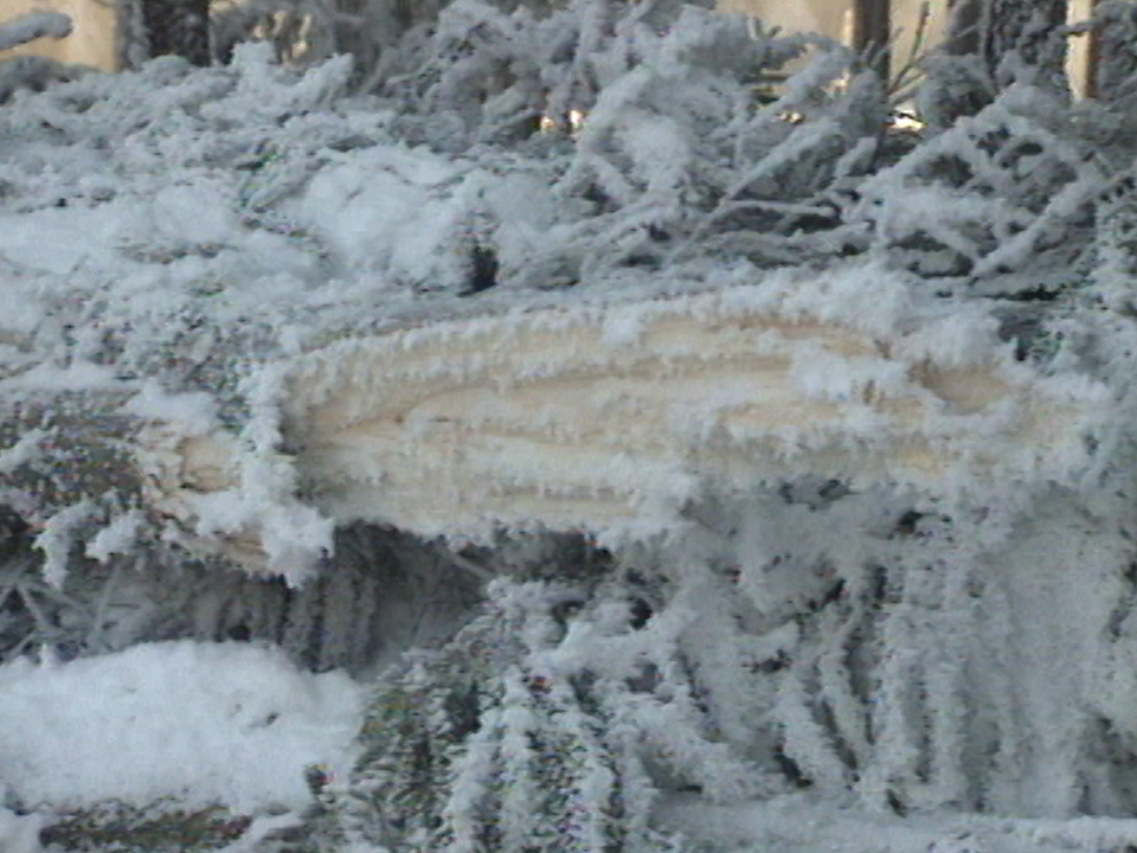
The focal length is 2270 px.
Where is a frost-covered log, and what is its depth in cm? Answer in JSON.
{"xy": [612, 421], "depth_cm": 237.4}
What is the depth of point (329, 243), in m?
2.693
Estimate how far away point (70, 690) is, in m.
2.497
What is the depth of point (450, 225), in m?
2.610
